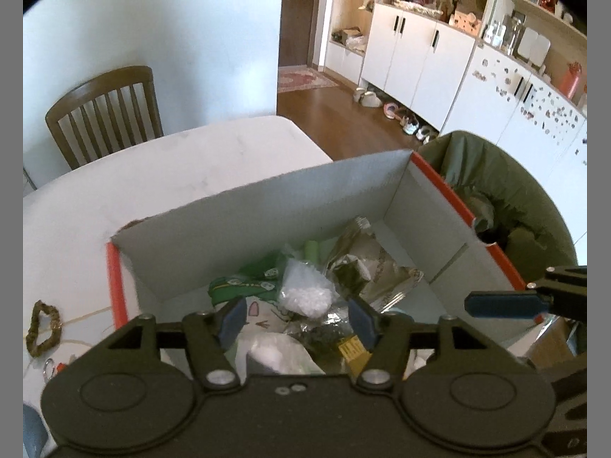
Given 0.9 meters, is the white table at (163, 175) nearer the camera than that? Yes
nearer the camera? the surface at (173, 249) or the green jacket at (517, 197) The surface at (173, 249)
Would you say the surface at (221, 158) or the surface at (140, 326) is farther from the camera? The surface at (221, 158)
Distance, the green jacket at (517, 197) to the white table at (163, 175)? ~0.634 meters
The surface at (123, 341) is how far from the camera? ~0.069 meters
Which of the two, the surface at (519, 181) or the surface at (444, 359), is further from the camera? The surface at (519, 181)
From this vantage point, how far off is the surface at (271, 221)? ~0.249 meters
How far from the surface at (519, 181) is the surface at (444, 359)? ~0.505 meters
